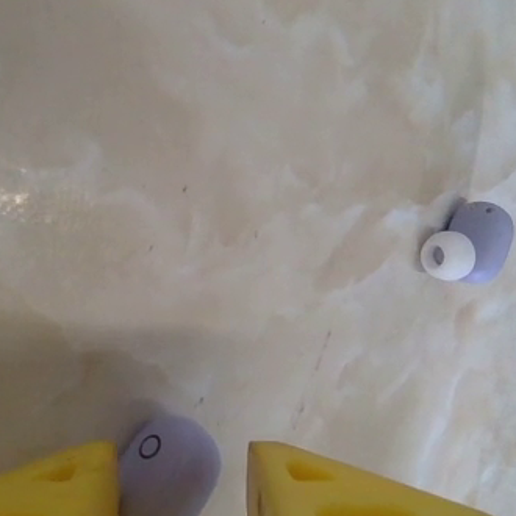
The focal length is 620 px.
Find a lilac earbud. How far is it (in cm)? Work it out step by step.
Pixel: (469, 252)
Edges: (440, 278), (505, 213)
Size in pixels = √((505 - 440)² + (278 - 213)²) = 92 px
Physical size ≈ 2.4 cm
Distance = focal length · physical size / size in pixels = 620 · 2.4 / 92 = 16.2 cm
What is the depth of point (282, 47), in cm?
10.9
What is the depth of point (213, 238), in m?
0.107
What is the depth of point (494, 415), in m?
0.211
